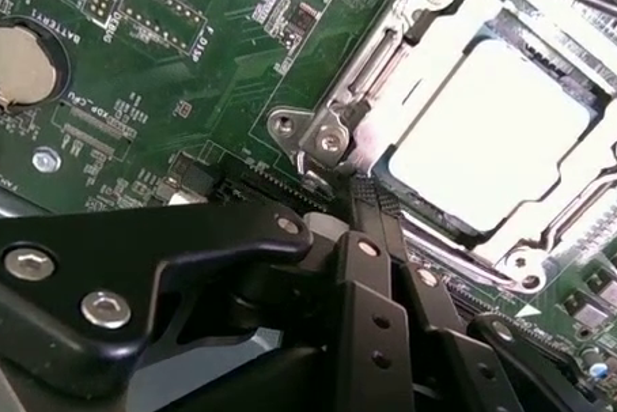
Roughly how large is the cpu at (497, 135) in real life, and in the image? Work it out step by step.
True size ~ 4.4 cm
Edges: (440, 209), (545, 74)
Size in the image = sqrt((545 - 440)**2 + (209 - 74)**2) = 171 px
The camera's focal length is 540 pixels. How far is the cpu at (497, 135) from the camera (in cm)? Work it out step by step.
Distance = focal length * true size / size in the image = 540 * 4.4 / 171 = 13.9 cm
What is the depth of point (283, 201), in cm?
15.7
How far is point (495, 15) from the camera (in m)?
0.129
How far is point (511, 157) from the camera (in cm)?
14.6
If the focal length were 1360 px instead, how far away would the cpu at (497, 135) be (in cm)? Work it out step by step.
Distance = focal length * true size / size in the image = 1360 * 4.4 / 171 = 35.0 cm
